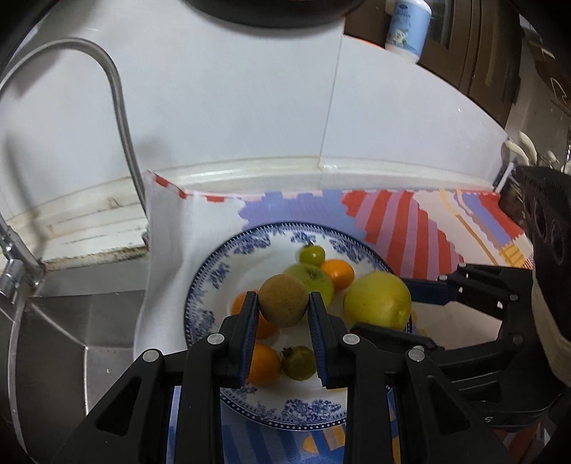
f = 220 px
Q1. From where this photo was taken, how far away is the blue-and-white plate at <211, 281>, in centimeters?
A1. About 20 centimeters.

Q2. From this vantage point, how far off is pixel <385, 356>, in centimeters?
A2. That's 7 centimeters.

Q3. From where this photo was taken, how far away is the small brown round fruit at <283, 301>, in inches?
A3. The camera is 4 inches from the small brown round fruit at <283, 301>.

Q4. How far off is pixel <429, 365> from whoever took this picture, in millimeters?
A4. Depth: 53 millimeters.

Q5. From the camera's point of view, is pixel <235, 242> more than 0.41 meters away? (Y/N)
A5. N

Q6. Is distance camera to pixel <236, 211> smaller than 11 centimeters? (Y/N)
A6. N

